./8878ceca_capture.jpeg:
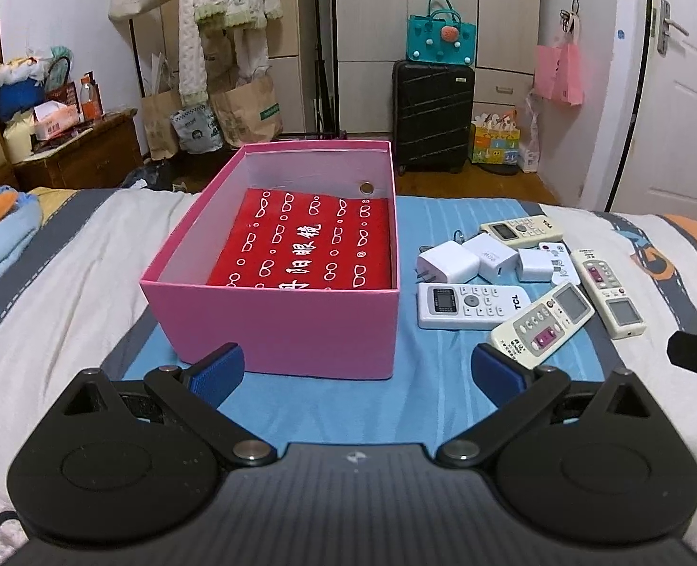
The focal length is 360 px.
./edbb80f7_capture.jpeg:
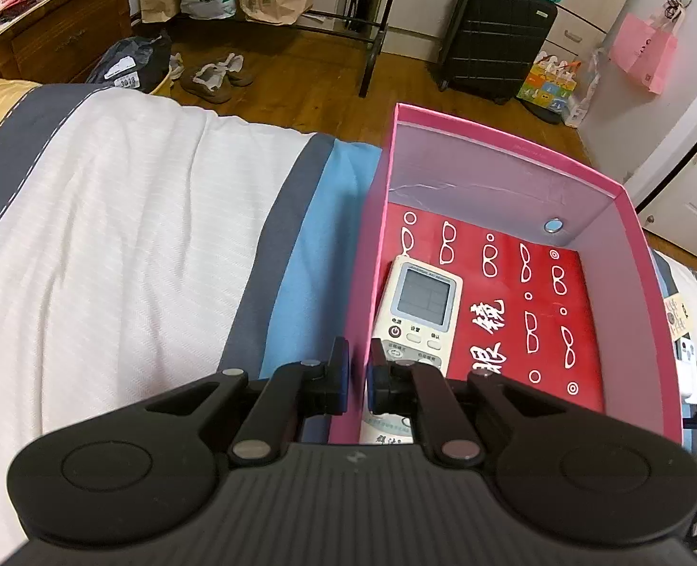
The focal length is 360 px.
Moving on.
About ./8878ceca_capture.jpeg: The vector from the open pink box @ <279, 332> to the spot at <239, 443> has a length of 209 mm.
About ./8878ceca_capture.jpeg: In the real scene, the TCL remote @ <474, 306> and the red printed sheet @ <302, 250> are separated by 204 mm, point to point.
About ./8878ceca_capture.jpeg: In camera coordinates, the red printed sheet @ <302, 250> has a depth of 420 mm.
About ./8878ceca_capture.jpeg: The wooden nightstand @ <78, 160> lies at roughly 796 mm from the camera.
